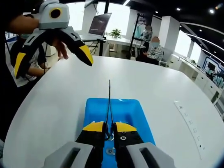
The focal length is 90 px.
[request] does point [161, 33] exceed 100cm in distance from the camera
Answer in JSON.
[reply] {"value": true}
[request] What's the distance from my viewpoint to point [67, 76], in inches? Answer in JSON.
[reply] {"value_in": 13.2}
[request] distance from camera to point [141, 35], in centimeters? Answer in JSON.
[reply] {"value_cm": 151.3}
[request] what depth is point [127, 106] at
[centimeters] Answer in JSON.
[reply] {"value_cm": 20.9}
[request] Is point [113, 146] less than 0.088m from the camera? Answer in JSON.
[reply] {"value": false}
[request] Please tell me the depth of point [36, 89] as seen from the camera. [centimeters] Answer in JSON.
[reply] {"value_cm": 22.9}
